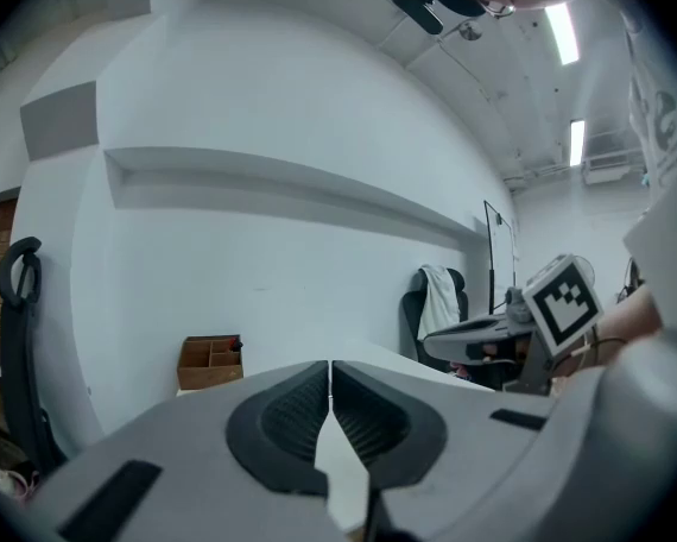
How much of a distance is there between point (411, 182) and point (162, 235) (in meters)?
1.188

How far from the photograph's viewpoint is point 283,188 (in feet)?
2.337

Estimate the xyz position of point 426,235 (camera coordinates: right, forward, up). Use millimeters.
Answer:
(659, 1256, 258)

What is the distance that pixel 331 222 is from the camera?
2.740ft

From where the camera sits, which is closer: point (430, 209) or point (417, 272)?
point (430, 209)

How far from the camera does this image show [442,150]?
1181mm

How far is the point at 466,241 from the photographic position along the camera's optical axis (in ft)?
5.487

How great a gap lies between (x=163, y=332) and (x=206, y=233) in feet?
1.310

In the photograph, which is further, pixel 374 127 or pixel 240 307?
pixel 374 127

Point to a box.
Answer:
(208, 361)

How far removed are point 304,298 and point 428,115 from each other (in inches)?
68.17

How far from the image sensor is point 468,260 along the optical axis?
5.541 feet

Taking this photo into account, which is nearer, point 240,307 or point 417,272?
point 240,307

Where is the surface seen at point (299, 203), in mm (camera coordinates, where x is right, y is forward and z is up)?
(-169, 752, 299)

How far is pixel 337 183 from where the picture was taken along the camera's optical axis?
741 mm

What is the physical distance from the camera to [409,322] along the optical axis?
1.028m

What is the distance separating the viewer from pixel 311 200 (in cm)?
78.3

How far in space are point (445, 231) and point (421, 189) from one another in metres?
0.668
